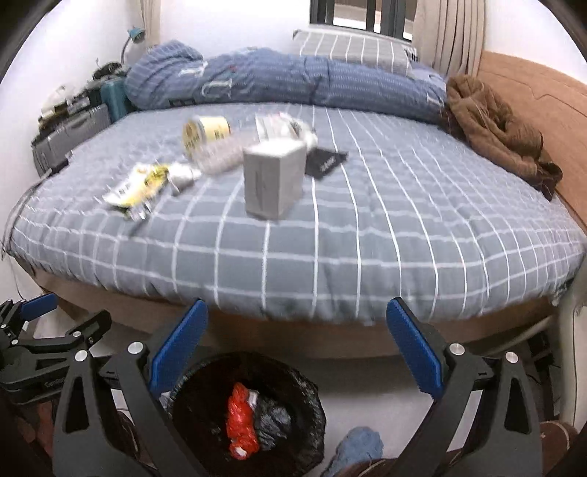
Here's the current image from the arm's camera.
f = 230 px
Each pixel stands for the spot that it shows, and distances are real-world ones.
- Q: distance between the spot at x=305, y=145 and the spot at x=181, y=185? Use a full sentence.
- The spot at x=181, y=185 lies at a distance from the spot at x=305, y=145 of about 17.3 cm.
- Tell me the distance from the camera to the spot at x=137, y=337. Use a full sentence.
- Looking through the camera, the spot at x=137, y=337 is about 59.3 cm away.
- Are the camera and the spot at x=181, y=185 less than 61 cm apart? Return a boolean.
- True
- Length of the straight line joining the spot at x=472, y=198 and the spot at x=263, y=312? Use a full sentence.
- The 3D distance between the spot at x=472, y=198 and the spot at x=263, y=312 comes to 39.4 cm.
